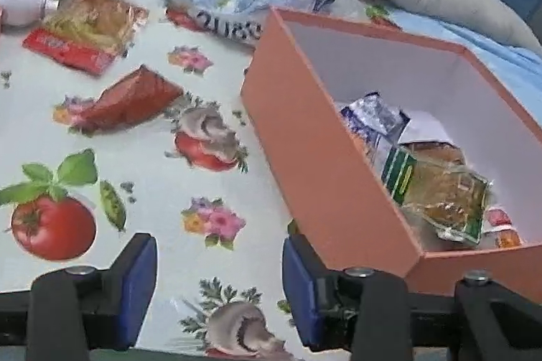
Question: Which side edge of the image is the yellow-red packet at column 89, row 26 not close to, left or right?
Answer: right

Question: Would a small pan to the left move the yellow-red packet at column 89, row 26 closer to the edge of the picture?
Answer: no

